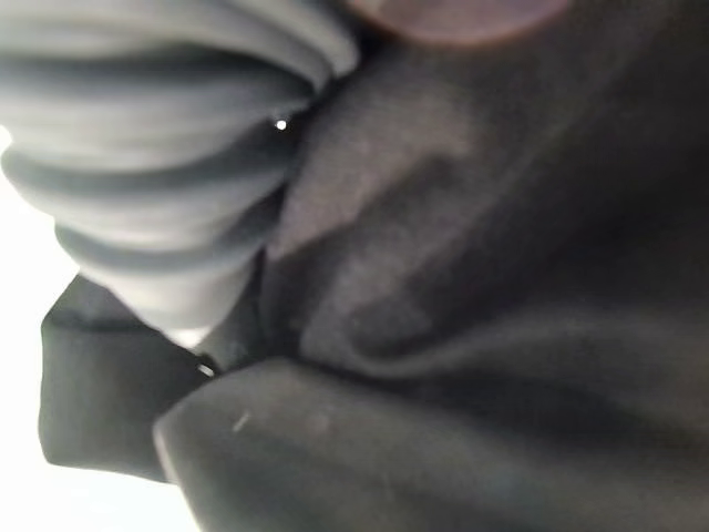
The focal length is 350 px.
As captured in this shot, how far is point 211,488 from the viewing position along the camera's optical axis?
0.316ft

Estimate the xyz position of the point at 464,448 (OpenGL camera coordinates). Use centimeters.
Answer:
(3.1, -4.0, -8.5)

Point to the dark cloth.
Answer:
(499, 333)

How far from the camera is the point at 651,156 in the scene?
0.075 metres

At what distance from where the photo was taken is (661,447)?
74 millimetres

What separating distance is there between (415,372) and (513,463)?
0.095 ft

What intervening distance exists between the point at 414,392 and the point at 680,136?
0.098 metres

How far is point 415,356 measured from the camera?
0.092 m

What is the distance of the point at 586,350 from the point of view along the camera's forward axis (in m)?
0.083

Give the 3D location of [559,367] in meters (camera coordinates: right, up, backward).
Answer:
(0.053, -0.020, -0.084)

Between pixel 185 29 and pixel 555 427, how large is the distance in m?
0.128

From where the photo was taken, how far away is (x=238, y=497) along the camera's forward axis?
0.099 metres

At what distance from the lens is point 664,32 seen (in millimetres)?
88

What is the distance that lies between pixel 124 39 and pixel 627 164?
0.114 meters

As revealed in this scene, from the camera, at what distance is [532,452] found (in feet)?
0.264
